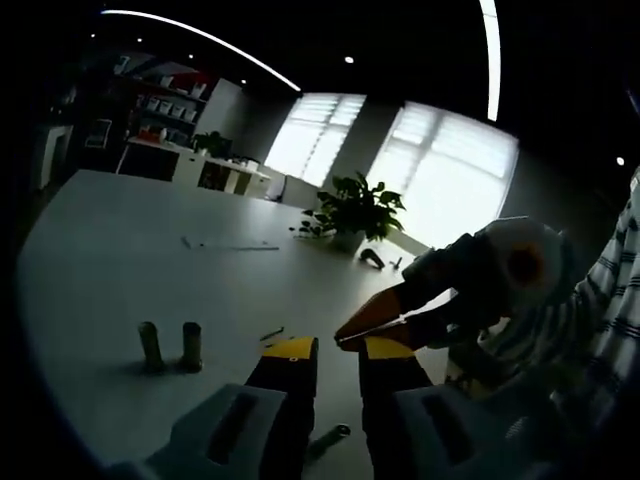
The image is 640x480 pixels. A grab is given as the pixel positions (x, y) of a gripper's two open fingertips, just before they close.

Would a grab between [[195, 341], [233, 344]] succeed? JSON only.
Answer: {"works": false, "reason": "finger_hits_object"}

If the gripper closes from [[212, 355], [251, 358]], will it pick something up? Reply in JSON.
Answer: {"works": false, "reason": "misses"}

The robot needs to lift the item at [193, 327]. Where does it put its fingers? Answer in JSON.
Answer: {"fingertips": [[173, 343], [210, 349]]}

